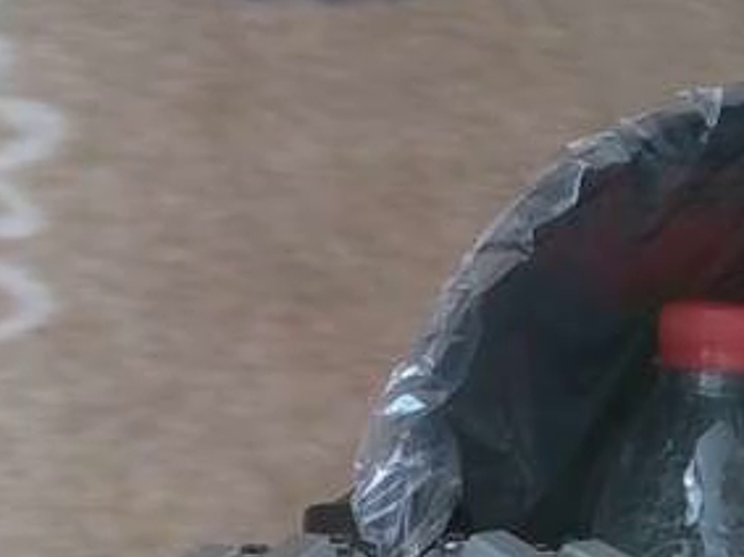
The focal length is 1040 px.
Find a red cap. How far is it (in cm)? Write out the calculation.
Position in the image: (703, 334)
Endpoints: (712, 368), (717, 303)
Span in the image = sqrt((717 - 712)^2 + (368 - 303)^2) = 65 px
Physical span: about 1.5 cm
Depth = focal length * physical span / span in the image = 1040 * 1.5 / 65 = 24.0 cm
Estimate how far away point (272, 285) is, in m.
0.507
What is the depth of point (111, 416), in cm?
46.5
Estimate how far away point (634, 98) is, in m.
0.600
